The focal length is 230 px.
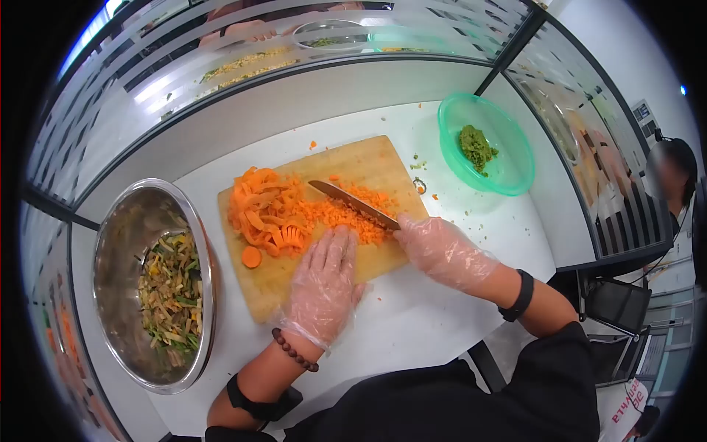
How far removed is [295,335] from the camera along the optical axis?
0.223 metres

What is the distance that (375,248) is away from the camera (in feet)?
1.091

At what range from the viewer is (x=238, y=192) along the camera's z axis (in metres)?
0.273

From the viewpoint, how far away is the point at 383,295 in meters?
0.337

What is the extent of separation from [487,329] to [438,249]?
0.782 ft

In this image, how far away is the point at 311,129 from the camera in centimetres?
38.0

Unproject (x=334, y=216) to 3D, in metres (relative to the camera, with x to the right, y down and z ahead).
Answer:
(-0.046, -0.025, 0.326)

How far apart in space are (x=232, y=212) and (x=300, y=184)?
11.4 centimetres

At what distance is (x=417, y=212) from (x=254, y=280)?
0.273m

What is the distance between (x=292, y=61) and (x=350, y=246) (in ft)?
1.565

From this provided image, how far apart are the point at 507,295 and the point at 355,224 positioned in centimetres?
23.3

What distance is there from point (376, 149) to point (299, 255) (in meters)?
0.214

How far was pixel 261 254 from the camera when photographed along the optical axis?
30.7cm

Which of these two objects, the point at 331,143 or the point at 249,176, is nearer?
the point at 249,176

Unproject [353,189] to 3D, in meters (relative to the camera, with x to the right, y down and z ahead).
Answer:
(-0.019, -0.069, 0.347)

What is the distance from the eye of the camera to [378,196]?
348mm

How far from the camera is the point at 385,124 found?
407 mm

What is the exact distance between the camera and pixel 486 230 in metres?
0.395

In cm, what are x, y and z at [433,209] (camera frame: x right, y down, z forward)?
(11.8, -4.2, 38.5)
